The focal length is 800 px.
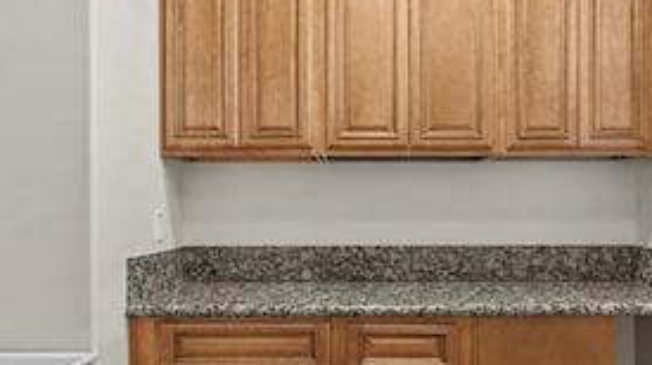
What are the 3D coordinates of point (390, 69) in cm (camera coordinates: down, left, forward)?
(-42, -24, 297)

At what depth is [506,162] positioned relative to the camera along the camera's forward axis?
3281 mm

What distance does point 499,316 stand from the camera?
8.27ft

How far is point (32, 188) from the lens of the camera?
2.22 metres

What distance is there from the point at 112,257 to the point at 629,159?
210 cm

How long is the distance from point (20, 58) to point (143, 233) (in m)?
0.73

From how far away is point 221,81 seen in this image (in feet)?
9.77

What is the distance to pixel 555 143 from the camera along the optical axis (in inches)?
116

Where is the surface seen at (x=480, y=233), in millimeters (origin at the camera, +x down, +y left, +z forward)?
(213, -642, 3281)

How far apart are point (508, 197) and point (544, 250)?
26 cm

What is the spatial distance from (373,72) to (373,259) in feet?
2.56

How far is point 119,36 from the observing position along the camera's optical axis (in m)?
2.48

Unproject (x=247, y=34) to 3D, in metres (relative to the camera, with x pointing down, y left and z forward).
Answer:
(-0.54, 0.29, 2.98)

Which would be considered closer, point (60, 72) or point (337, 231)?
point (60, 72)

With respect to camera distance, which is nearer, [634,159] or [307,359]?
[307,359]

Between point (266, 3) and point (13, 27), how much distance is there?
1006 mm

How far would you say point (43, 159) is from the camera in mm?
2220

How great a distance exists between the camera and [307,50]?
2967 millimetres

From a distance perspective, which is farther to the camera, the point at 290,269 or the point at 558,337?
the point at 290,269

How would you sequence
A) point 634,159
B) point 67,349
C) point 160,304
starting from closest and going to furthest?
point 67,349 < point 160,304 < point 634,159

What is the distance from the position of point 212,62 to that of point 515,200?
1.35 meters

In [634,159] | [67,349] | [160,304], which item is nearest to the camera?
[67,349]

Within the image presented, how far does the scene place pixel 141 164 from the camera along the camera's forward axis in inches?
106
